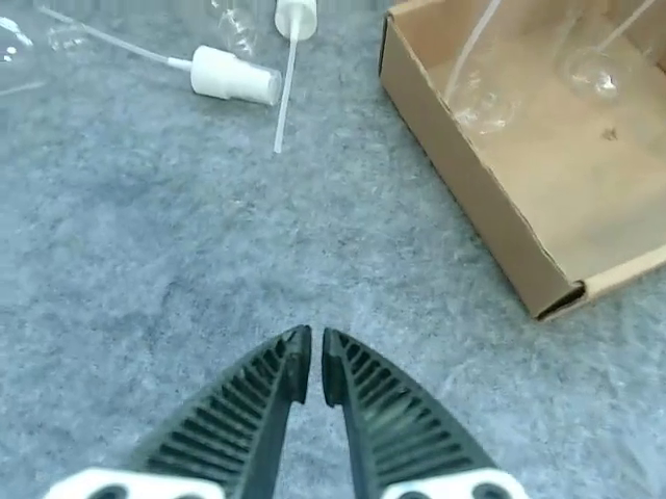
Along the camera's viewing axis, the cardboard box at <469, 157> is 7.6 in out.
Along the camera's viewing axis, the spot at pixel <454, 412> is 7.2 in out.
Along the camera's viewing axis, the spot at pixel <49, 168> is 8.9 in out.
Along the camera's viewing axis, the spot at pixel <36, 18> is 10.8 in out.
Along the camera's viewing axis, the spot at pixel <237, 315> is 7.8 in out.
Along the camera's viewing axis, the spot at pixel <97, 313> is 7.7 in out.
